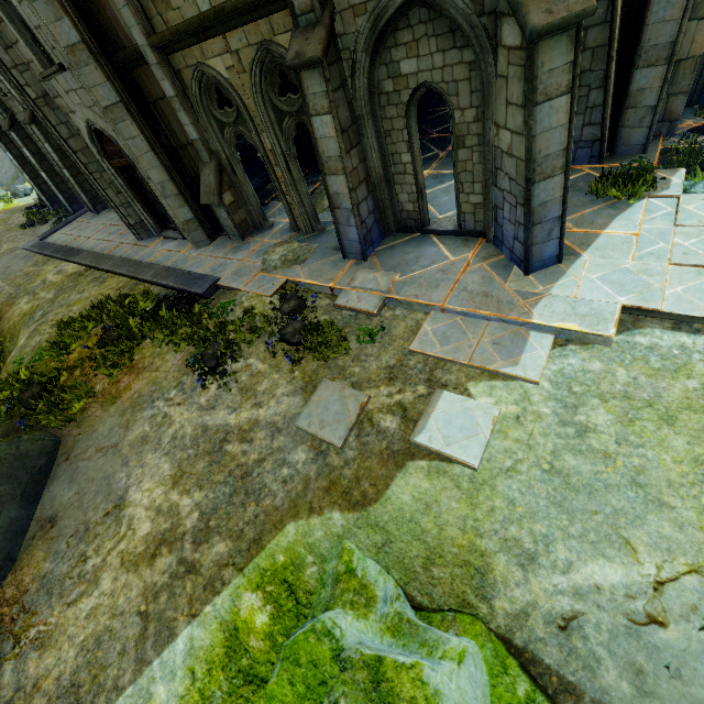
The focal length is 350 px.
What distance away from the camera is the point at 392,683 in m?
3.02

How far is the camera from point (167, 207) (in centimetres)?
1110

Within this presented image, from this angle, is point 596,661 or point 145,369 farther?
point 145,369

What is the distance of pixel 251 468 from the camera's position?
19.9 feet

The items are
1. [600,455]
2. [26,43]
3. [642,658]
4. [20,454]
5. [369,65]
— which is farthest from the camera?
[26,43]

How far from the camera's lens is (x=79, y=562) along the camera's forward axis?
19.0 feet

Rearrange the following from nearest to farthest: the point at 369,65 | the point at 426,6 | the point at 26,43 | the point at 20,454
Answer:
the point at 426,6
the point at 369,65
the point at 20,454
the point at 26,43

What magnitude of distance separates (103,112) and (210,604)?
38.1 ft

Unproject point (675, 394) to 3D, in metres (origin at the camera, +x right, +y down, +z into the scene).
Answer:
(4.35, 0.57, 4.72)

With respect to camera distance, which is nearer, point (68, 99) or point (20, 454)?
point (20, 454)

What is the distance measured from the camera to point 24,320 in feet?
41.8

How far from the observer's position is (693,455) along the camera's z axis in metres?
4.23

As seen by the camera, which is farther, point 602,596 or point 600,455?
point 600,455

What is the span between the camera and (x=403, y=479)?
5.03m

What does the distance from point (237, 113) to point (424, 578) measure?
10.3 meters

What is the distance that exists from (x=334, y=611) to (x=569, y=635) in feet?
8.12

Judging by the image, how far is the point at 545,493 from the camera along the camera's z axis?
4.39 metres

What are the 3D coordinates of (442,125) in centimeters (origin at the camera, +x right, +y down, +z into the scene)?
(334, -832, 1296)

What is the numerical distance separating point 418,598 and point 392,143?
26.2 feet

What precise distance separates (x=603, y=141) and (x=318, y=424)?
9016mm

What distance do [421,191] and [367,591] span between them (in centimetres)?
756

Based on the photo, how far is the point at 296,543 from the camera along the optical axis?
5031 millimetres

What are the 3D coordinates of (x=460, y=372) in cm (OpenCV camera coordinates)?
(182, 34, 591)
